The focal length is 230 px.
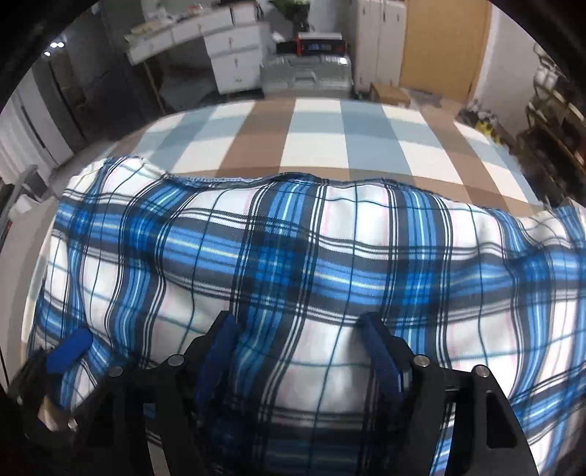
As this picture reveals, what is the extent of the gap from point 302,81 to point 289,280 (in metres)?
1.14

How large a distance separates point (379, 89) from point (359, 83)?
0.19 metres

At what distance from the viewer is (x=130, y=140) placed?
0.899 feet

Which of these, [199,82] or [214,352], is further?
[199,82]

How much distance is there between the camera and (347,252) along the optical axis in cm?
11.6

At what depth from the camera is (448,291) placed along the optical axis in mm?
109

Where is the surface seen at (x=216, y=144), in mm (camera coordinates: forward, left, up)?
(228, 98, 125)

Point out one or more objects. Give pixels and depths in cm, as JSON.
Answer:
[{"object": "bedspread", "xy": [319, 139], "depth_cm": 22.0}, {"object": "plaid garment", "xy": [293, 249], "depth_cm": 11.4}]

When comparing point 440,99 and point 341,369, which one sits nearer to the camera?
point 341,369

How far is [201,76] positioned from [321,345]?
1656 mm

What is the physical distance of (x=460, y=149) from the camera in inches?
8.50

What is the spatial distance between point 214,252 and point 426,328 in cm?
12.4

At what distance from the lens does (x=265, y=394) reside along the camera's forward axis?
9.6 centimetres

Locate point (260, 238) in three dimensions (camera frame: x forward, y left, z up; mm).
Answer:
(117, 21, 7)

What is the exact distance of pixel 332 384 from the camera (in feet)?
0.32

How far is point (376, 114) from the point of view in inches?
9.94

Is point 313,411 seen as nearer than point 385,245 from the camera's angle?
Yes

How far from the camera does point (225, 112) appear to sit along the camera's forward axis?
0.28 m
